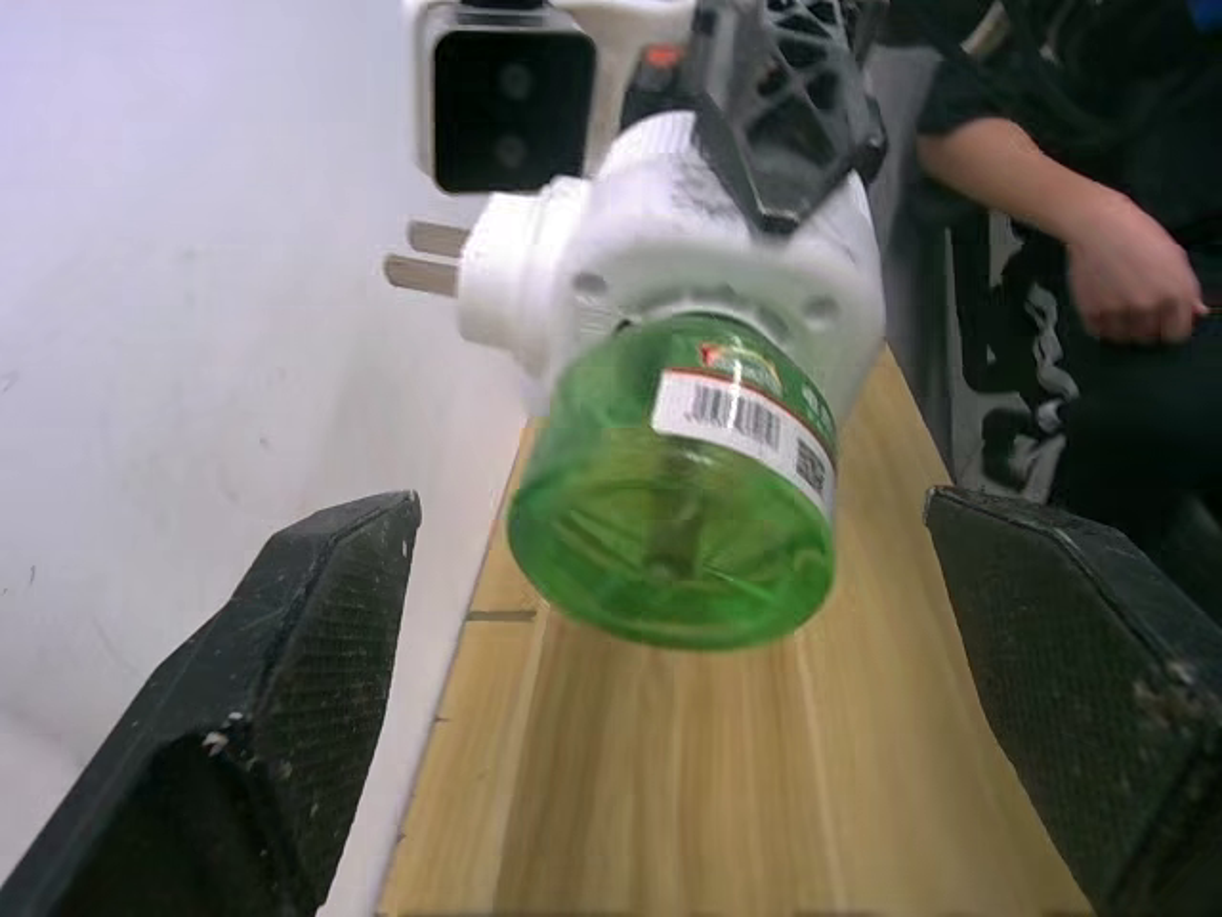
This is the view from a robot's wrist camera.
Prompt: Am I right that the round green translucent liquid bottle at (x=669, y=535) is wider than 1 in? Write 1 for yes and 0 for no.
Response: 1

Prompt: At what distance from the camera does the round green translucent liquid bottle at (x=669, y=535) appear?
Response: Roughly 9.9 cm from the viewpoint.

